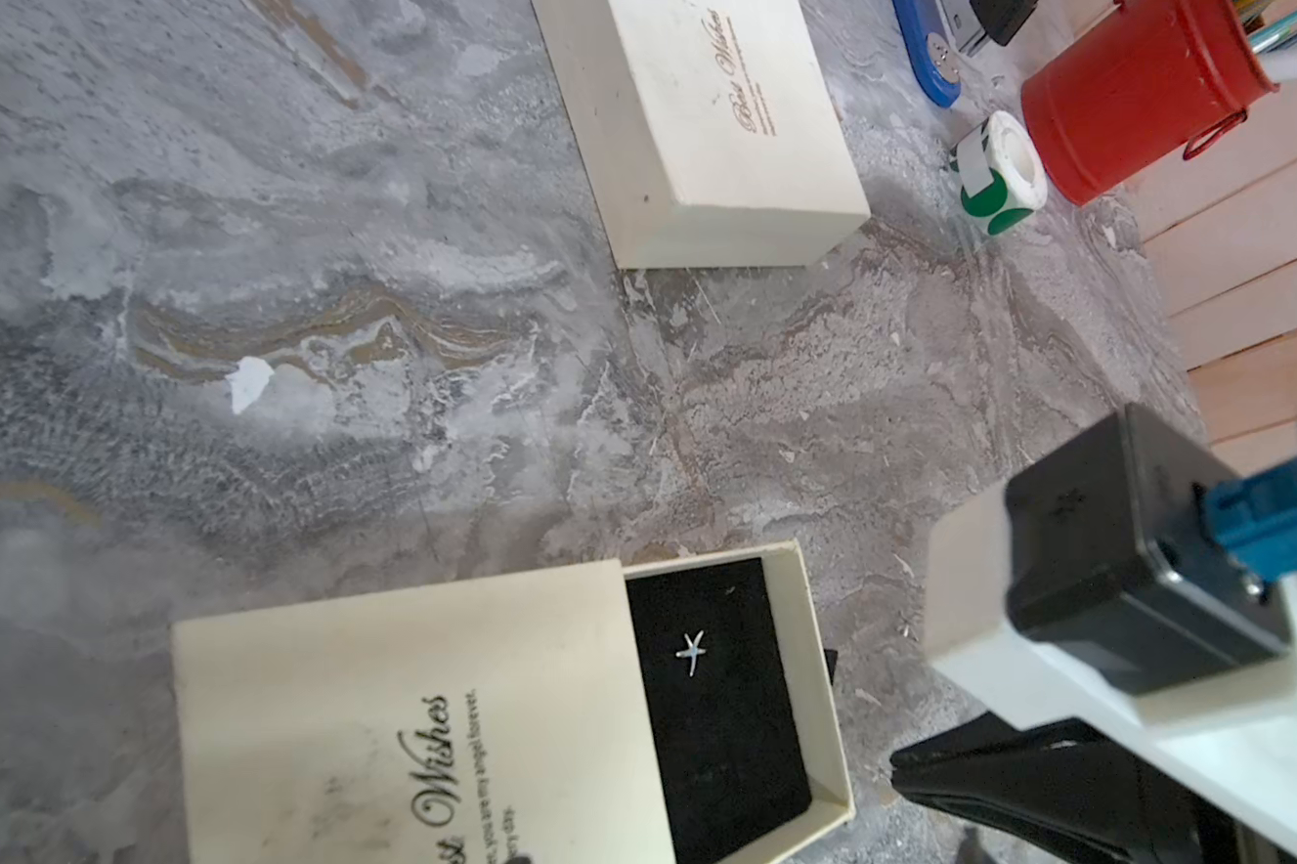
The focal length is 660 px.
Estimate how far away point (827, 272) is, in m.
0.273
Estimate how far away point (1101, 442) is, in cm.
10.9
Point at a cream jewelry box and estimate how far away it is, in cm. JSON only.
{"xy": [392, 795], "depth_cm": 11.2}
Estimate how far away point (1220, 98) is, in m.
0.374
